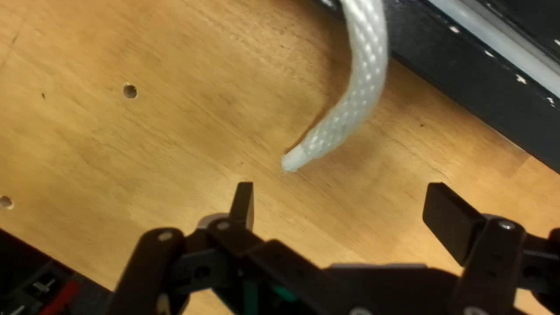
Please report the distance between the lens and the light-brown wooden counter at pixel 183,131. Roughly 23 centimeters from the viewpoint.
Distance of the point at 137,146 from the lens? Maybe 24 centimeters.
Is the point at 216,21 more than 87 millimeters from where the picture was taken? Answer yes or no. yes
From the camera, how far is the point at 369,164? Somewhere near 24 centimeters.
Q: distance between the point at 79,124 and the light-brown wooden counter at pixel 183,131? Roughly 8 centimeters.
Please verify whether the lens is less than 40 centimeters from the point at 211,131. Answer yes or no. yes
